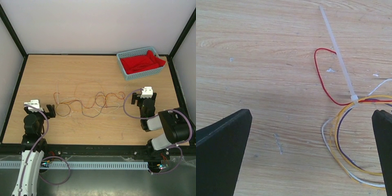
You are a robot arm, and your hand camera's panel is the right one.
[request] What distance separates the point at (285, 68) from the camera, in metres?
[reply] I'd estimate 0.295 metres.
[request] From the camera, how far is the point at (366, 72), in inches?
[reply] The point at (366, 72) sits about 11.5 inches away.
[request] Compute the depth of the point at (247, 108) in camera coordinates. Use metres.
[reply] Somewhere near 0.266 metres.
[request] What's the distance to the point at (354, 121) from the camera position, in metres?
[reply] I'd say 0.258 metres.
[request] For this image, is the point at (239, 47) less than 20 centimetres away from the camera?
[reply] no
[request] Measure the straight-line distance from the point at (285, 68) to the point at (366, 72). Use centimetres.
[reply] About 11.7 centimetres, straight-line.
